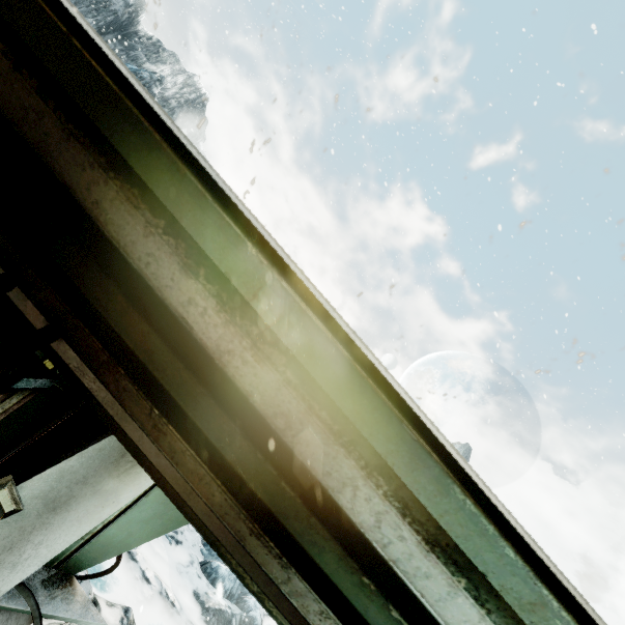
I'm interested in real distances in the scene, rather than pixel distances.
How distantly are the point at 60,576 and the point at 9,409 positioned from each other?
1043 millimetres

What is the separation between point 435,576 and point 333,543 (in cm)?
19

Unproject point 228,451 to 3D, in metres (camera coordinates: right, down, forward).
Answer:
(-0.17, 0.28, 0.68)

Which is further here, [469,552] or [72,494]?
[72,494]

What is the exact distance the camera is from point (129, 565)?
776 cm

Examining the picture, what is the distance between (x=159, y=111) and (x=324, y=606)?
1002mm

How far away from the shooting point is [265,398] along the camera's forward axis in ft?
1.99

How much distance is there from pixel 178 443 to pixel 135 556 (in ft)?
33.0

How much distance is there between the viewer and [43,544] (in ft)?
3.40

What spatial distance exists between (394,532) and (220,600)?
1221 centimetres

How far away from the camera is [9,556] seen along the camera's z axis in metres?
0.99

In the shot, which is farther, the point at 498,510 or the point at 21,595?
the point at 21,595

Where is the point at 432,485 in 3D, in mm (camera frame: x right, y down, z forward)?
(197, 283, 542)

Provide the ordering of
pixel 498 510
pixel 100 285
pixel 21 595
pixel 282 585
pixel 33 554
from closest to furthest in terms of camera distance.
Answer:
pixel 498 510 < pixel 100 285 < pixel 282 585 < pixel 33 554 < pixel 21 595

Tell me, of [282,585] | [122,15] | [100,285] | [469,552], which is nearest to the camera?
[469,552]

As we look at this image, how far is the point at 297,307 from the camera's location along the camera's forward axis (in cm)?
53

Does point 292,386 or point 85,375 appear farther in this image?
point 85,375

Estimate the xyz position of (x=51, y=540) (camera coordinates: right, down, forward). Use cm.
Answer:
(-82, 72, 105)

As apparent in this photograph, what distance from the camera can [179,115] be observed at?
45345mm

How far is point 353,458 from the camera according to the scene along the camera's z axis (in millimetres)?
578

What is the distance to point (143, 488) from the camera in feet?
3.91

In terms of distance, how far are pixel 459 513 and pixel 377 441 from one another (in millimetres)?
174

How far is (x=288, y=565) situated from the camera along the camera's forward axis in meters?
0.71
